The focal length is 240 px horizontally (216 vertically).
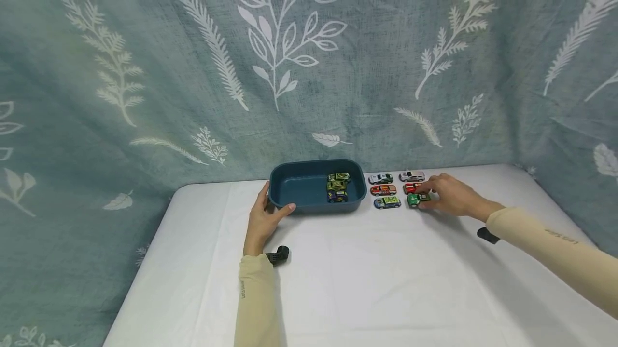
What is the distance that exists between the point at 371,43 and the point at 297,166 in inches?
14.81

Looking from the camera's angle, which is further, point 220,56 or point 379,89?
point 379,89

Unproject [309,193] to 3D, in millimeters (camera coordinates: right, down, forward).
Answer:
(20, 62, 662)

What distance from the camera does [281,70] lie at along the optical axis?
0.441 meters

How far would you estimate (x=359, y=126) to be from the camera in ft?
1.856

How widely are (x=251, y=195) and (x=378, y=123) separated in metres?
0.402

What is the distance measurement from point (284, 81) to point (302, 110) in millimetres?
80

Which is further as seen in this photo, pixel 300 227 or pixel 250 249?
pixel 300 227

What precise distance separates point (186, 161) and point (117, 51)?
313 mm

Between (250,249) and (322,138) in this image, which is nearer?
(250,249)

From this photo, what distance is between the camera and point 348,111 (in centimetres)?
53.5

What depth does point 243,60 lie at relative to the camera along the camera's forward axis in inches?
16.41

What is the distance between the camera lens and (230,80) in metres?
0.467

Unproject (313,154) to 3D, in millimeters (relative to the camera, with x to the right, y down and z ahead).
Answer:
(33, -55, 657)

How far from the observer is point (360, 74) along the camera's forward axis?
45.8 cm

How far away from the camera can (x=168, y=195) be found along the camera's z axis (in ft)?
2.350

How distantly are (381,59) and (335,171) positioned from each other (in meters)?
0.339

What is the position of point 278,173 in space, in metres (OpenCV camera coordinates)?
(-0.066, 0.001, 0.674)

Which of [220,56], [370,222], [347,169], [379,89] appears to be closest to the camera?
[220,56]

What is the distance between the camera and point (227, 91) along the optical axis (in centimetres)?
48.5

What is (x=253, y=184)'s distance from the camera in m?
0.715

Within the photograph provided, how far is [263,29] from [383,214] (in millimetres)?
509

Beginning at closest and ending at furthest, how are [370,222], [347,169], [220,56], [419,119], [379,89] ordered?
1. [220,56]
2. [379,89]
3. [419,119]
4. [370,222]
5. [347,169]
